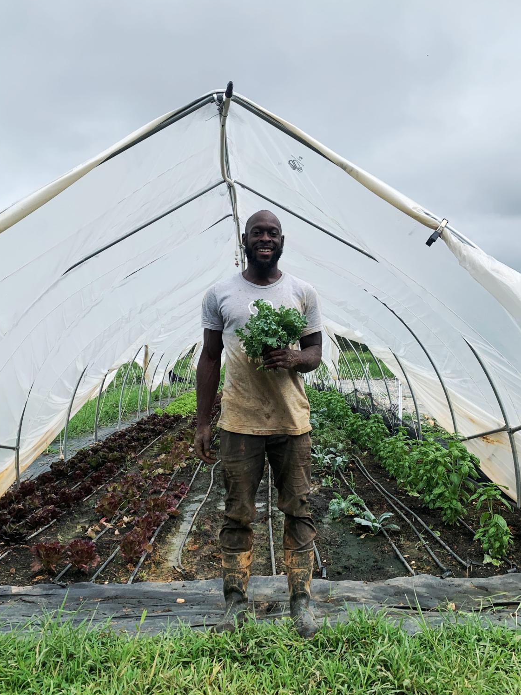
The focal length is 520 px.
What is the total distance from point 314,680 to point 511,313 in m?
2.57

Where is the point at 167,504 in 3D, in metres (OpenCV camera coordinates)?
(-1.00, 1.68, 5.57)

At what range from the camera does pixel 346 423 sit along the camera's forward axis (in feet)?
31.8

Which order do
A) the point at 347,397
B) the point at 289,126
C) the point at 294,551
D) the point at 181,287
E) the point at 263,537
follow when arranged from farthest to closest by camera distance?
1. the point at 347,397
2. the point at 181,287
3. the point at 263,537
4. the point at 289,126
5. the point at 294,551

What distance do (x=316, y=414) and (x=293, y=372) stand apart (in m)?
8.72

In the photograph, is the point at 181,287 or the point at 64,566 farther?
the point at 181,287

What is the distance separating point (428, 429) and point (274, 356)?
767 cm

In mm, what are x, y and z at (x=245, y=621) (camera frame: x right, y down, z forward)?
(-87, 1550, 2933)

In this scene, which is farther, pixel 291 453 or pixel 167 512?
pixel 167 512

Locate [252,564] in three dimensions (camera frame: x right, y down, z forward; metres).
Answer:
(-0.07, 1.85, 4.43)

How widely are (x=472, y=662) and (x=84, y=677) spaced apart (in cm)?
184

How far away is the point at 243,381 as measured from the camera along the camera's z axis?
296 centimetres

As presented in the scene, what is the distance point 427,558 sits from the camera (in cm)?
433

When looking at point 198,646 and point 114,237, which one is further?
point 114,237

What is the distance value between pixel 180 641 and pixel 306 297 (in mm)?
2008

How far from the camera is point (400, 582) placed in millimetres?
3581

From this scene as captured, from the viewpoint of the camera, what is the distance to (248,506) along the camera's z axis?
2903 millimetres

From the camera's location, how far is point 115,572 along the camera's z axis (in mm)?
4334

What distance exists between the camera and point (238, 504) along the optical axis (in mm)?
2877

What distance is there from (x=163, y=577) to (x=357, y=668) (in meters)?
2.18

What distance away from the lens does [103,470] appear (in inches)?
300

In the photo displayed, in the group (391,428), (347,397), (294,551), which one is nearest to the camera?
(294,551)

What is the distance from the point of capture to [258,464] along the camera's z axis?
9.65 feet
